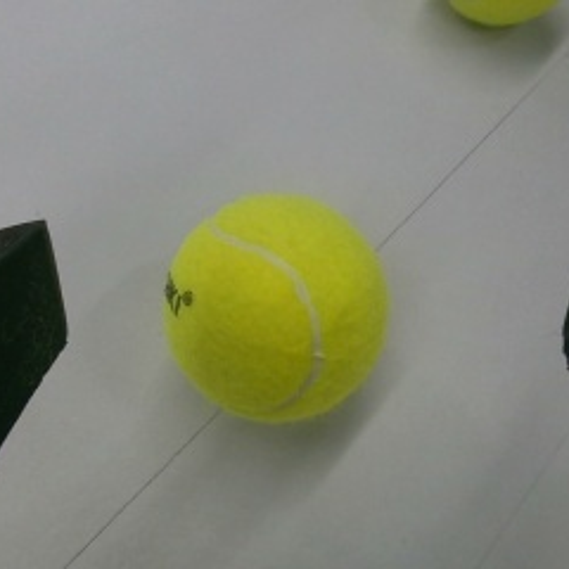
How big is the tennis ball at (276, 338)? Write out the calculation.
Physical size ~ 6.1 cm
Edges: (276, 195), (276, 420)
Apparent size = 420 - 195 = 225 px
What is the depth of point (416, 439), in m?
0.172
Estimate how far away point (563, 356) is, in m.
0.186
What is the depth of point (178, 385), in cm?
17.8
